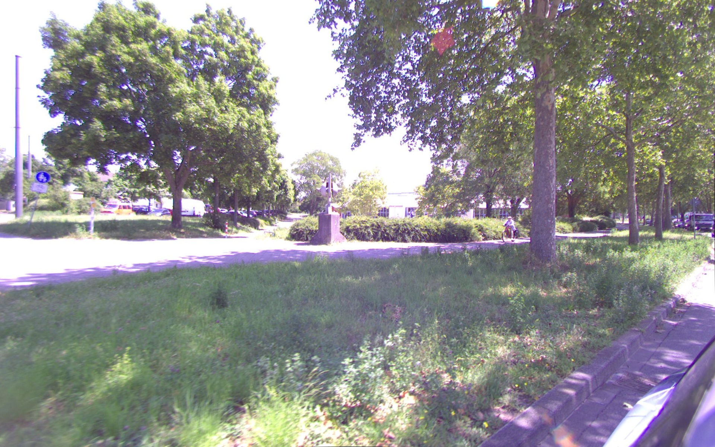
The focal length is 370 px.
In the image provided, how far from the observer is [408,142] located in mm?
14117

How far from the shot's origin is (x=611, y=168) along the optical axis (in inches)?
1166

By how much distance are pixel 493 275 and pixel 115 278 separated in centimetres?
813

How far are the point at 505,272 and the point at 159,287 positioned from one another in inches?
293

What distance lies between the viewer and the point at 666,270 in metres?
7.79

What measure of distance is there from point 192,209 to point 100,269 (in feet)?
133

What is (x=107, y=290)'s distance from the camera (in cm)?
713

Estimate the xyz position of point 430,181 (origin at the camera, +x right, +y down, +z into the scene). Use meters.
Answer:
(7.40, -3.44, 35.30)

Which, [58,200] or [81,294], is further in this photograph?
[58,200]

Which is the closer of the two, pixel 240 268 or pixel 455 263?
pixel 240 268

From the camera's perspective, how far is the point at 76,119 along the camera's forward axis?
62.1 feet

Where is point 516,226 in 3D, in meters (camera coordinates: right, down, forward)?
(9.90, 0.42, 22.28)

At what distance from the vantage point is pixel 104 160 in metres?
22.2

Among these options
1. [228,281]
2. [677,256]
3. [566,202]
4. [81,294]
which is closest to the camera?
[81,294]

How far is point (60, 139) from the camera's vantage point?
1706cm

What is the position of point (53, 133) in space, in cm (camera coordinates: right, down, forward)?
(-1376, -381, 1698)

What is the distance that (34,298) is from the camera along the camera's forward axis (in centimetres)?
620

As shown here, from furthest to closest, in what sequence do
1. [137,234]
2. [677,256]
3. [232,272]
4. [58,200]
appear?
[58,200] > [137,234] > [677,256] > [232,272]

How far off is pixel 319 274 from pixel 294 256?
468cm

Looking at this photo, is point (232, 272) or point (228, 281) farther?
point (232, 272)

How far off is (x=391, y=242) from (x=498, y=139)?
23.8 ft

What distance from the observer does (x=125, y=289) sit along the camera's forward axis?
7.12 meters

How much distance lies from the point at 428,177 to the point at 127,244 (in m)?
26.1
